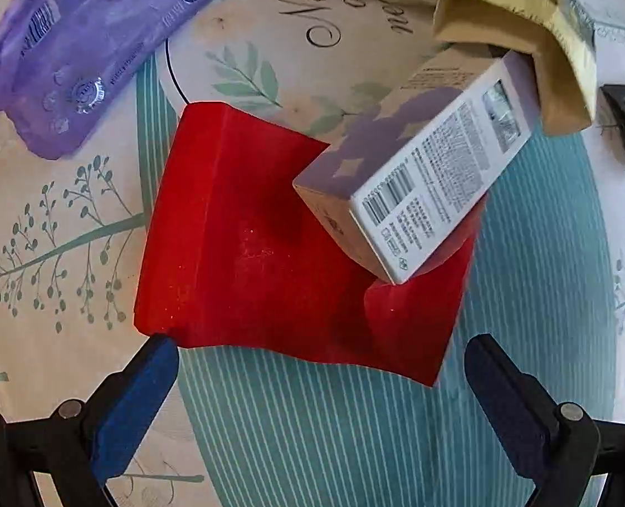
For this image, is the spot at pixel (232, 374) less than 0.2 meters away from the camera? (Y/N)
Answer:
Y
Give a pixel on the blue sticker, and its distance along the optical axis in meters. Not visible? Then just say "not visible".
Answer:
not visible
Give a pixel on a red paper sheet, and its distance along the optical axis in meters. Not visible? Then just say "not visible".
Answer:
(264, 243), 0.12 meters
Which is nearer to us in this shot, the spot at pixel (259, 485) or the spot at pixel (121, 396)?
Answer:
the spot at pixel (121, 396)
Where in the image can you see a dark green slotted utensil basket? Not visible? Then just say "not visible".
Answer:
not visible
Give a pixel on the purple plastic pack, and its distance along the optical axis in meters. Not visible? Then just say "not visible".
Answer:
(97, 32), 0.10 meters
Calculate the distance from the spot at pixel (135, 233) to the lavender carton at (425, 160). Roughly is fine. Not visible? Then just say "not visible".
Answer:
approx. 0.12 meters
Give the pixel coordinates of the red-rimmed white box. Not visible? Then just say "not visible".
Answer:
not visible
